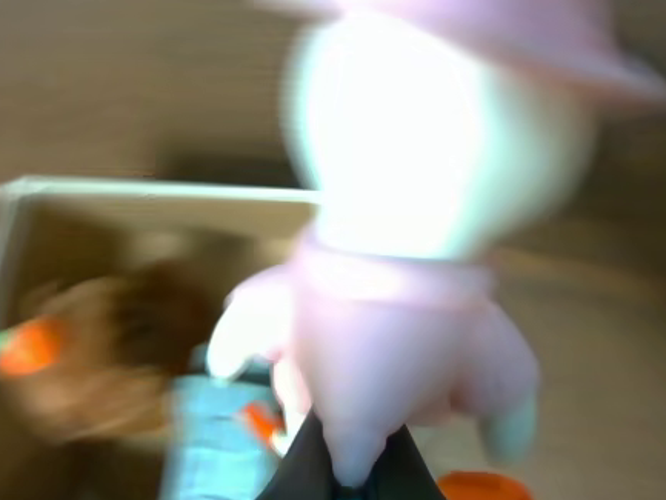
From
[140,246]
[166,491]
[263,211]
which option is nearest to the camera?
[263,211]

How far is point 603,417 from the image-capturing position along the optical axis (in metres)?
0.262

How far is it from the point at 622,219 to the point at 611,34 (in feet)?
0.389

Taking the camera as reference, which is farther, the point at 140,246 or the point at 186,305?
the point at 140,246

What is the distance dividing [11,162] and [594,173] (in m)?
0.413

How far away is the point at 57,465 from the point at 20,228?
0.142 m

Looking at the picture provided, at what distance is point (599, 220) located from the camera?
282mm

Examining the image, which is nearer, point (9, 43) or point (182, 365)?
point (182, 365)

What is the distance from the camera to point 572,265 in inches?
11.06

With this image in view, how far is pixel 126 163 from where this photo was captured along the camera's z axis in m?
0.362

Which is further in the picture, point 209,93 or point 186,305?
point 209,93

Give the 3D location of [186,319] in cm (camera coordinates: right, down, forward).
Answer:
(-7.8, 3.7, 26.8)

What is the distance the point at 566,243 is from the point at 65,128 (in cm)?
36.3

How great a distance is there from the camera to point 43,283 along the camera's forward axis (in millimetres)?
276

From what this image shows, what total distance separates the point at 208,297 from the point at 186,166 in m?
0.096

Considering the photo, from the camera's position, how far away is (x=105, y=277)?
1.071 feet

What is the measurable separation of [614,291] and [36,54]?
1.489 ft

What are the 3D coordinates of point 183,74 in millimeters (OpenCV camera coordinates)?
(-109, -129, 367)

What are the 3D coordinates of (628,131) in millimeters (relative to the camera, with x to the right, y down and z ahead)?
(175, -70, 288)

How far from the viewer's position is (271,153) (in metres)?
0.338

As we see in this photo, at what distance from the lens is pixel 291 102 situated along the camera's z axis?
34.2 cm

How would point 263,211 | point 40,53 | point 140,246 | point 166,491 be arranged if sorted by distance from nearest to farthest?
point 263,211 < point 166,491 < point 140,246 < point 40,53

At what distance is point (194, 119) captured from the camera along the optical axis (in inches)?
14.06
